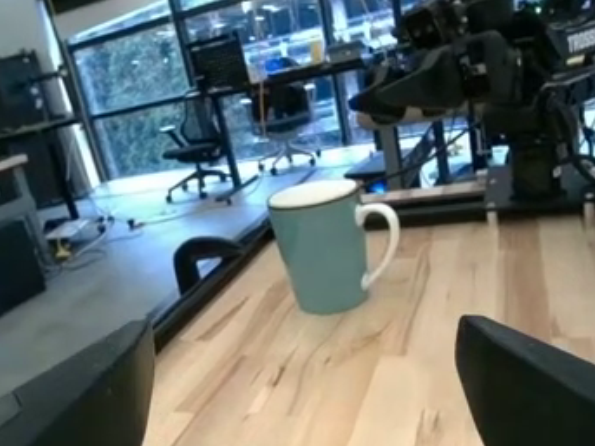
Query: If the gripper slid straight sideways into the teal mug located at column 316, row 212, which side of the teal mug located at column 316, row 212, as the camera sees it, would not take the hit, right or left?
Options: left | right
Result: right
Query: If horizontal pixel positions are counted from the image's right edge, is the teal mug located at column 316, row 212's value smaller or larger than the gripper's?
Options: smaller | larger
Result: smaller
